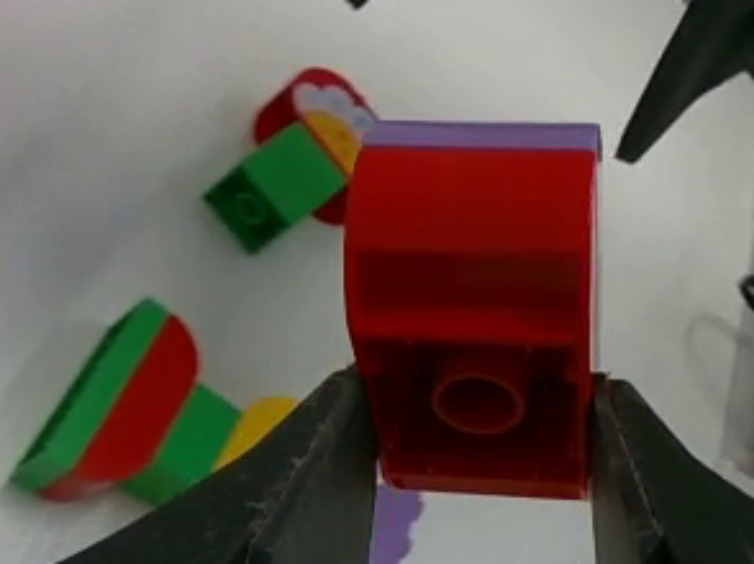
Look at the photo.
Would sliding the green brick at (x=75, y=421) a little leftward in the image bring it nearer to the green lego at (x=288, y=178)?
No.
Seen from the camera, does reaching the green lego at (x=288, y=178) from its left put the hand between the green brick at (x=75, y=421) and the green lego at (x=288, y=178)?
Yes.
